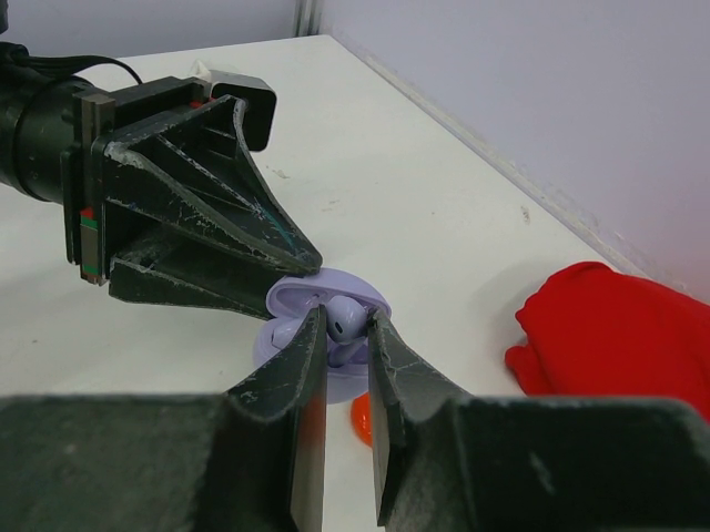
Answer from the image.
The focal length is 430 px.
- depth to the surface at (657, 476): 3.0 centimetres
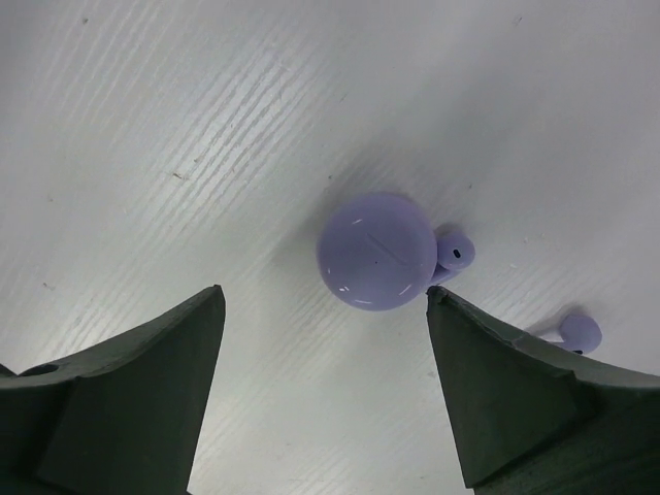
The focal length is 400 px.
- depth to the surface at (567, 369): 7.4 centimetres
